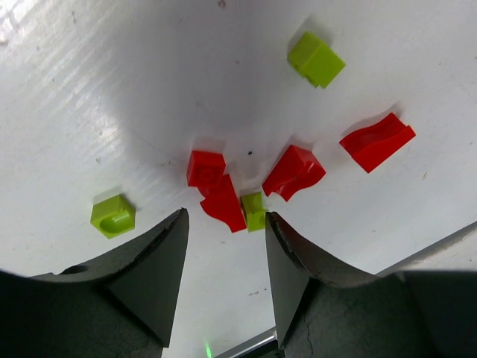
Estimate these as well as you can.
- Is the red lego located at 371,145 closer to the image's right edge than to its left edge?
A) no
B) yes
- B) yes
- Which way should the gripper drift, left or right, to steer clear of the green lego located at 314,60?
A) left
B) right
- A) left
